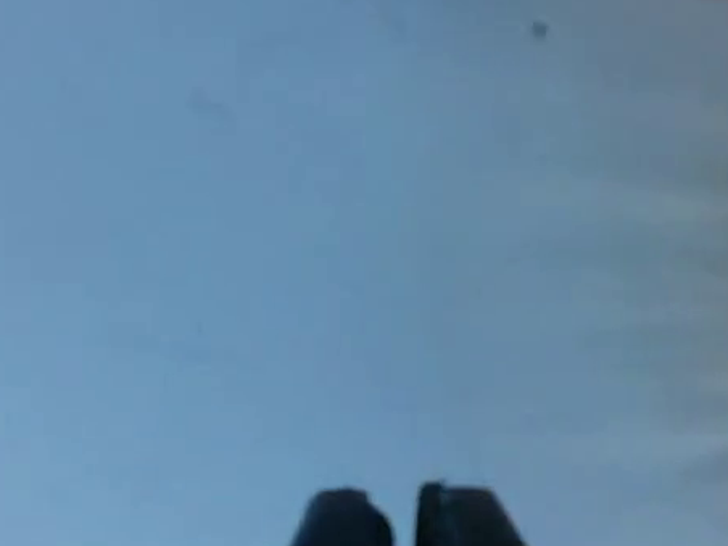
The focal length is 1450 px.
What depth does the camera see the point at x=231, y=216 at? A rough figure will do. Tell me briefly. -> Close to 261 millimeters.
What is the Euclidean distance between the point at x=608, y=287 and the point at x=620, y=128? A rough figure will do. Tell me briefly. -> 29 millimeters
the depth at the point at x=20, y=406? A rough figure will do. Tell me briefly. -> Roughly 269 millimeters.
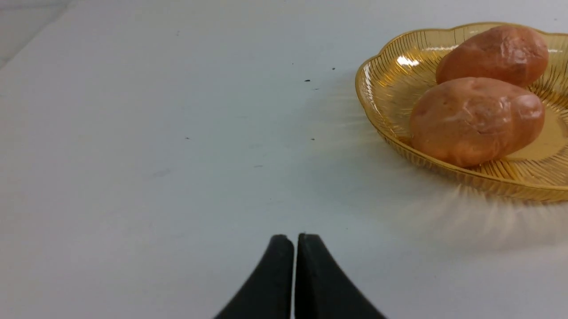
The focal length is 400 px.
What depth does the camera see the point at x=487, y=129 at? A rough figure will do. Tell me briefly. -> Close to 271 millimeters.
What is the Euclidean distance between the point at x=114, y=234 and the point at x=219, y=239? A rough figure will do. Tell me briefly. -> 77 millimeters
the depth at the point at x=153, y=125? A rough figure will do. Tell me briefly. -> Roughly 389 millimeters.
